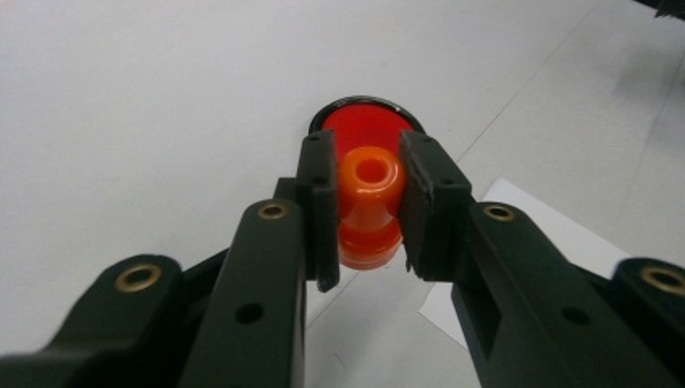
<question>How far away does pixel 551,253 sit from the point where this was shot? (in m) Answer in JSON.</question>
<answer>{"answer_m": 0.064}</answer>
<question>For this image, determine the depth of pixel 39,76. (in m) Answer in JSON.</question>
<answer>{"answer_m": 0.198}</answer>
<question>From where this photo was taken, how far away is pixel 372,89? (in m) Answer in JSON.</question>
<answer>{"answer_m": 0.236}</answer>
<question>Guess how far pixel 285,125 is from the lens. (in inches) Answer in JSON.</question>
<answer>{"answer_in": 8.1}</answer>
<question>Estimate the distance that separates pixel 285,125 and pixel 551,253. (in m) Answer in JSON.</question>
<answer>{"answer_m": 0.167}</answer>
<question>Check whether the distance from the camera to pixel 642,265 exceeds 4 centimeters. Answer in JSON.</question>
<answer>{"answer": true}</answer>
